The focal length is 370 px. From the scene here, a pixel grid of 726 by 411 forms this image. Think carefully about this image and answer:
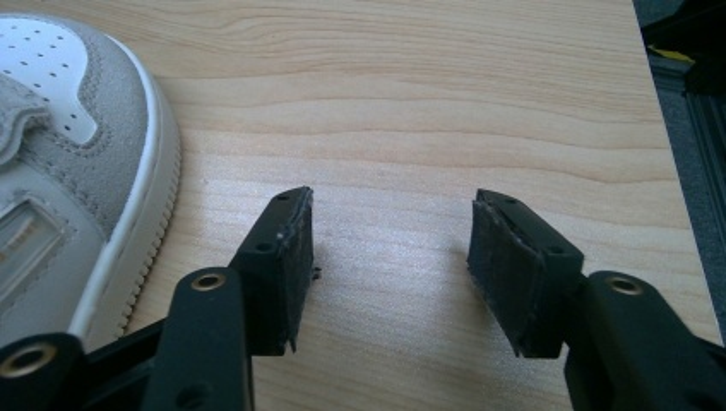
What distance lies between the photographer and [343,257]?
11.1 cm

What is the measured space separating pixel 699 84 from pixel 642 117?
3.371ft

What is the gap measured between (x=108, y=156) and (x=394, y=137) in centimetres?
8.7

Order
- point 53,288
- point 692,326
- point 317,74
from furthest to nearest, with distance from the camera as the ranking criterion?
1. point 317,74
2. point 692,326
3. point 53,288

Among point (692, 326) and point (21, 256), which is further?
point (692, 326)

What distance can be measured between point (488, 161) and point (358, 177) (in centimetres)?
4.6

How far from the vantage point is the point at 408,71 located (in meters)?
0.151

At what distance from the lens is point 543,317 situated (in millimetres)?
68

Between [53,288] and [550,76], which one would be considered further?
[550,76]

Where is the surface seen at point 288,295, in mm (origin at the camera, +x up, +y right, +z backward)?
(-17, -14, -71)

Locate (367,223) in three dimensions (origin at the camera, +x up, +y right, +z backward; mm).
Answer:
(-6, 2, -117)

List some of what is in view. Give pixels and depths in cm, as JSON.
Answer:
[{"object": "sneaker", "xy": [76, 144], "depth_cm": 9.0}]

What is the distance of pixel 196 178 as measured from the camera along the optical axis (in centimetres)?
12.4

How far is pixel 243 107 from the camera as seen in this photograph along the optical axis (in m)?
0.140

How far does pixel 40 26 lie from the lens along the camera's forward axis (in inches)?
4.14

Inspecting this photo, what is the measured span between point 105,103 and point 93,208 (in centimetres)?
3.0

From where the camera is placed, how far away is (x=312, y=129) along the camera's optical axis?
135 millimetres

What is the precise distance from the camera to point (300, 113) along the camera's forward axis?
139mm
